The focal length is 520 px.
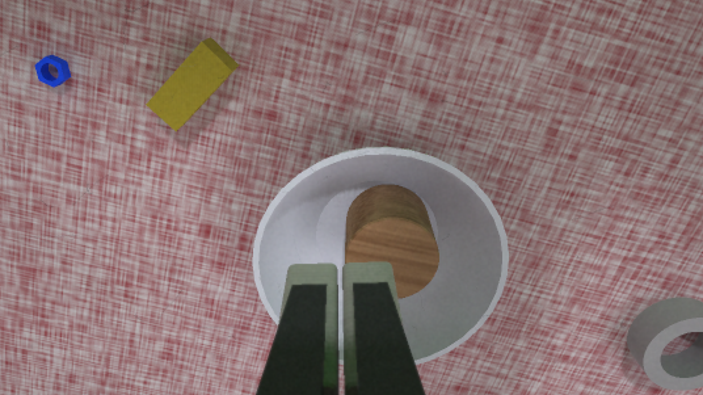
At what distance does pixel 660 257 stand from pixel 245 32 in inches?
9.88

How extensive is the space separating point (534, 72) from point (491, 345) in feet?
0.533

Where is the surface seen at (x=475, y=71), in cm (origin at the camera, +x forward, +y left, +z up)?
(25.3, -6.0, 6.1)

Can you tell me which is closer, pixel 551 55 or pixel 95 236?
pixel 551 55

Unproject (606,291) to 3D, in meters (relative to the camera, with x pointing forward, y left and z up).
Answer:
(0.302, -0.145, -0.053)

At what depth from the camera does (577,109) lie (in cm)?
26.0

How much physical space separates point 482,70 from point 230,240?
0.527 feet

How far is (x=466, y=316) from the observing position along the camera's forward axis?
0.274 meters

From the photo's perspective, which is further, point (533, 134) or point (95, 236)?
point (95, 236)

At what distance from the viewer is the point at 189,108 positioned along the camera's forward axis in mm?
244

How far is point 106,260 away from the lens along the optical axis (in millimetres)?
296

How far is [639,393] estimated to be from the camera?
0.331 metres

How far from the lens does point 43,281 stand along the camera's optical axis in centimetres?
30.2

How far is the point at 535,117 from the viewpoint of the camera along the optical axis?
262mm

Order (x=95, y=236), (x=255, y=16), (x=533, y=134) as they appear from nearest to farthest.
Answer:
(x=255, y=16) → (x=533, y=134) → (x=95, y=236)

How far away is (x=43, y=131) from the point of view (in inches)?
10.46

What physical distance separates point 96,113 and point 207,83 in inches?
2.68
